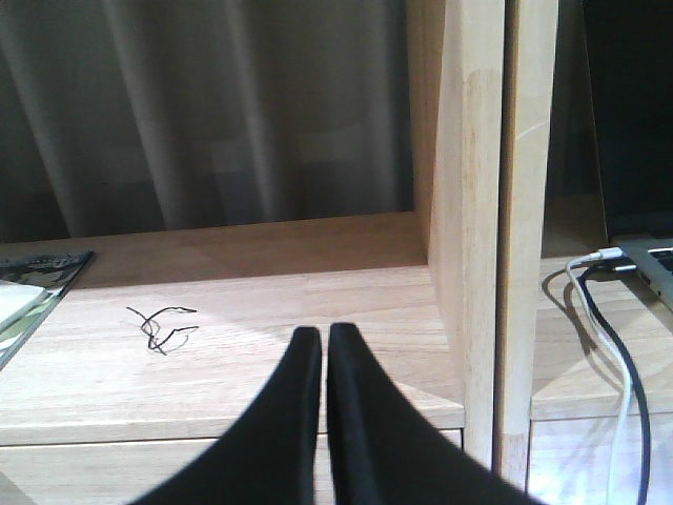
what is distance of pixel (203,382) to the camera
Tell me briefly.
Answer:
0.381 meters or so.
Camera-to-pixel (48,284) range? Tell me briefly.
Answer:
About 0.540 meters from the camera.
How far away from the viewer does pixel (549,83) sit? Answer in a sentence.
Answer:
I'd estimate 0.246 meters.
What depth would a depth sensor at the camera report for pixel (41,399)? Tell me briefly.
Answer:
Approximately 0.386 meters.
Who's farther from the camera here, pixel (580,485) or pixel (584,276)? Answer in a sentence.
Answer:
The more distant is pixel (584,276).
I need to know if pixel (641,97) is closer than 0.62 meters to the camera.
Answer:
Yes
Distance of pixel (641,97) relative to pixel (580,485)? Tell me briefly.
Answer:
About 0.328 meters.
